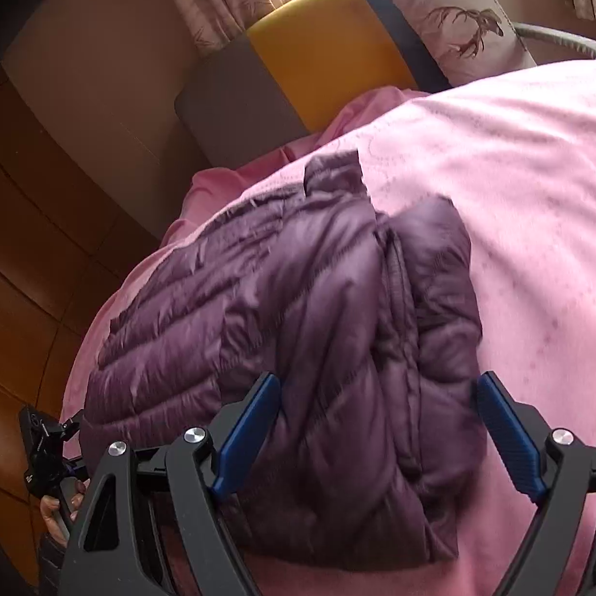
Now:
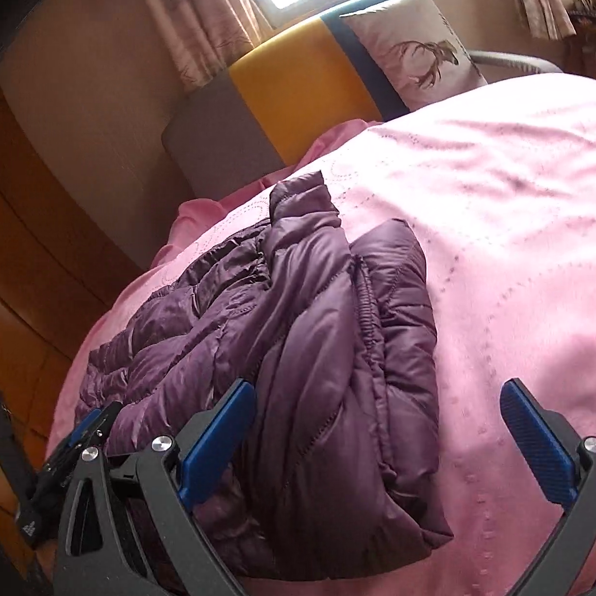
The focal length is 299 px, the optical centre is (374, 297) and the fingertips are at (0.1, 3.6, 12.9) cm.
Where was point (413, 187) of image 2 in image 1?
[483, 190]
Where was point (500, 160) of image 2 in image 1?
[589, 168]
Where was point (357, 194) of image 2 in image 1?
[407, 190]
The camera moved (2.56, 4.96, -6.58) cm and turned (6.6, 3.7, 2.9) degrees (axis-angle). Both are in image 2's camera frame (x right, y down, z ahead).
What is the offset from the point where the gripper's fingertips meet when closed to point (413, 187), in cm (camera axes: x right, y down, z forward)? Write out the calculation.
Match in image 1: (483, 190)
Lens distortion: too large to triangulate
Estimated depth ≈ 28.8 cm
Right of the camera ≈ 4.0 cm
Down from the camera ≈ -11.2 cm
From the fingertips = (right, down, depth) - fingertips = (4.0, -11.2, 28.8) - (0.1, 3.6, 12.9) = (3.9, -14.8, 15.9) cm
Between the fingers? no
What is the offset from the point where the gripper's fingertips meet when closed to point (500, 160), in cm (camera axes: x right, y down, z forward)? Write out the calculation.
Match in image 1: (589, 168)
Lens distortion: too large to triangulate
Estimated depth ≈ 25.6 cm
Right of the camera ≈ 12.6 cm
Down from the camera ≈ -13.7 cm
From the fingertips = (right, down, depth) - fingertips = (12.6, -13.7, 25.6) - (0.1, 3.6, 12.9) = (12.5, -17.3, 12.7) cm
Between the fingers? no
